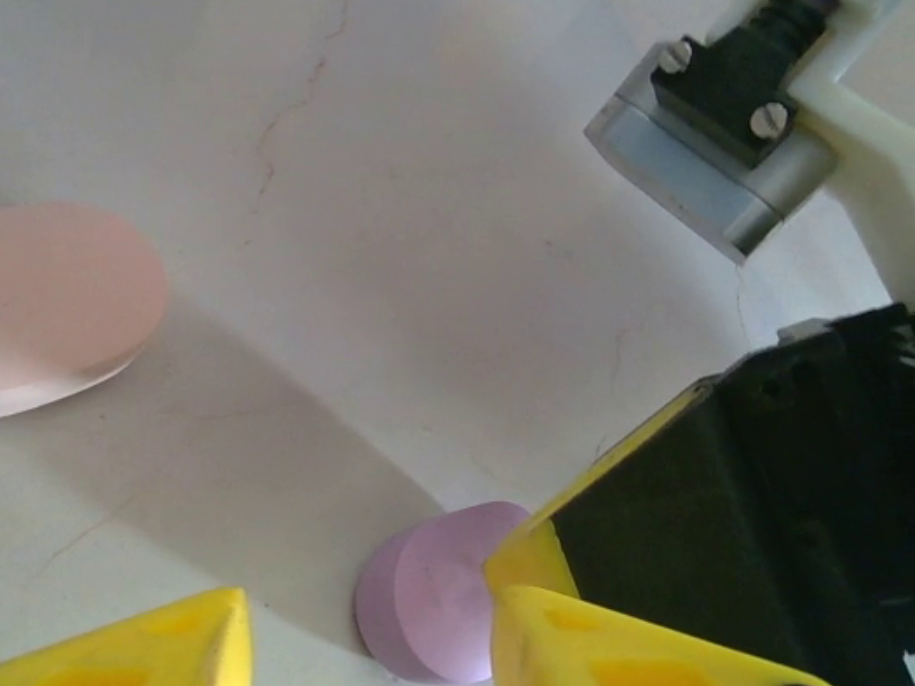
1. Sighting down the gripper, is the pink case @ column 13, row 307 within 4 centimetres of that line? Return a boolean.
false
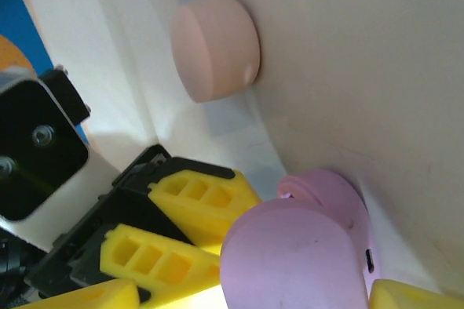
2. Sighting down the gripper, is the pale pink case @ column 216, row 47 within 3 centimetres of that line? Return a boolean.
false
